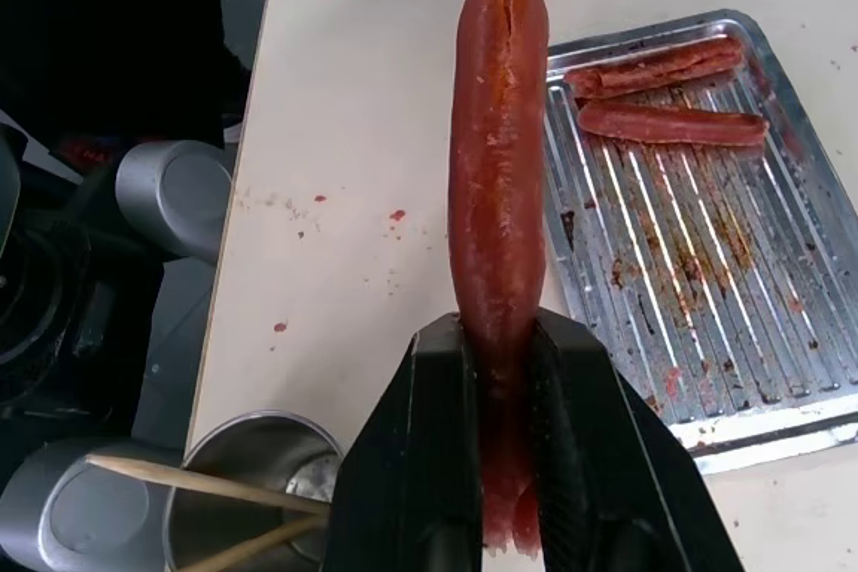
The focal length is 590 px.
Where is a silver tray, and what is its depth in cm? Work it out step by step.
Location: (723, 271)
Endpoints: (599, 37), (806, 452)
Size in the image = √((806 - 599)² + (452 - 37)²) = 464 px
Physical size ≈ 22.7 cm
Depth = focal length · physical size / size in the image = 590 · 22.7 / 464 = 28.9 cm
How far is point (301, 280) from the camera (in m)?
0.31
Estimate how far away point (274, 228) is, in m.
0.32
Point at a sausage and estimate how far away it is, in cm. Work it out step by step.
Location: (717, 55)
Endpoints: (573, 88), (741, 50)
Size in the image = √((741 - 573)² + (88 - 50)²) = 172 px
Physical size ≈ 8.7 cm
Depth = focal length · physical size / size in the image = 590 · 8.7 / 172 = 29.8 cm
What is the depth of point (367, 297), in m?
0.30
